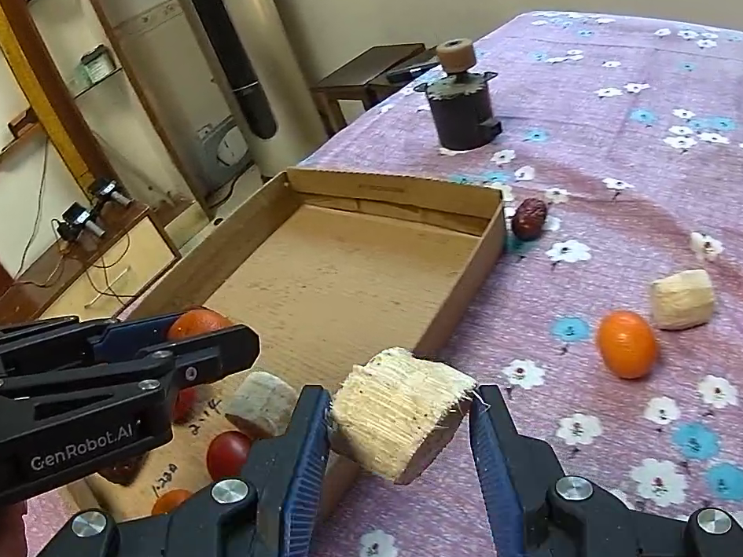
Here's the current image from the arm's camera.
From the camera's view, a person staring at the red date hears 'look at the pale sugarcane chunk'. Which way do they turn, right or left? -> left
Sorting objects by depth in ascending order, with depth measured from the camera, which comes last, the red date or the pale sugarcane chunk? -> the red date
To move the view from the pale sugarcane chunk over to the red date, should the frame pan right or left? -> right
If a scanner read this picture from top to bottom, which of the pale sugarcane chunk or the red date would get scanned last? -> the pale sugarcane chunk
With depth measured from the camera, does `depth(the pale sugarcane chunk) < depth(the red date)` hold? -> yes
